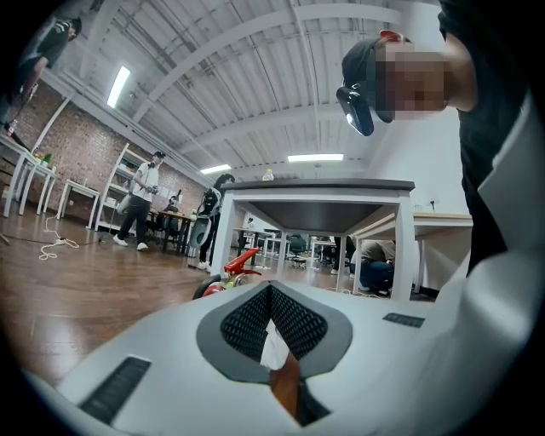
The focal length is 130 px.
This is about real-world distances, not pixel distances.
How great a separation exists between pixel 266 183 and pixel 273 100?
2565 mm

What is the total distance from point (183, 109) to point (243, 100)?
1505 millimetres

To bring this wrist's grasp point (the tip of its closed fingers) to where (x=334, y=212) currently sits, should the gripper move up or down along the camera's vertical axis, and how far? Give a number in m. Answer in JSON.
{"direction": "up", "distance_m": 0.072}

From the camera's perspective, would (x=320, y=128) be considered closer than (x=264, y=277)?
No

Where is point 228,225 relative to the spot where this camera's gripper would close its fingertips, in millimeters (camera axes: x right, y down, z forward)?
(-196, -11, 446)

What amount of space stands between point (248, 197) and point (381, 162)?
11.615ft

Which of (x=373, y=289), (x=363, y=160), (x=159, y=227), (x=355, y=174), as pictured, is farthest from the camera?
(x=355, y=174)

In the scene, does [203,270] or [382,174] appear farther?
[382,174]

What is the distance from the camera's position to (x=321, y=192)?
45.2 centimetres

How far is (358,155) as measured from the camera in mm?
2991

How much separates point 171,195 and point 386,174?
615.7cm

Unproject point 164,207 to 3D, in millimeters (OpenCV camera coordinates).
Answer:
(-3420, -271, 3456)

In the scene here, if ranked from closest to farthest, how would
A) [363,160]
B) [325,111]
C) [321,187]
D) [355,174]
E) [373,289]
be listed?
1. [321,187]
2. [373,289]
3. [325,111]
4. [363,160]
5. [355,174]

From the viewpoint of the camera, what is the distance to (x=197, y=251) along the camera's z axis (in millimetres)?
2484

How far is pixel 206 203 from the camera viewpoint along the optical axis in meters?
1.78

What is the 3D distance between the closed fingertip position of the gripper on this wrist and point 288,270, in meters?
2.85

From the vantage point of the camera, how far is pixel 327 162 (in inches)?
138.31

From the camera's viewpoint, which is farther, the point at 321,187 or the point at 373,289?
the point at 373,289

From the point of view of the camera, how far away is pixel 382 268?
4.123 ft

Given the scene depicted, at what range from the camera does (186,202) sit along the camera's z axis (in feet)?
13.90

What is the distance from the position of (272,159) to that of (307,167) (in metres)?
1.16

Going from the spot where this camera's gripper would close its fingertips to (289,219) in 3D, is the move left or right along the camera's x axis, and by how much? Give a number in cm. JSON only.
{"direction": "right", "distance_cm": 14.9}

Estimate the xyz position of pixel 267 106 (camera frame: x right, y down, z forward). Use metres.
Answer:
(-0.058, -2.217, 2.147)

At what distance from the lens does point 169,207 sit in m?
2.73

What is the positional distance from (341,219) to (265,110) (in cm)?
270.4

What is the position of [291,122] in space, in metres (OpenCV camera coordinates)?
(0.410, -1.836, 2.172)

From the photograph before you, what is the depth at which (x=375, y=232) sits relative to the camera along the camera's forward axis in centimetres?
96.6
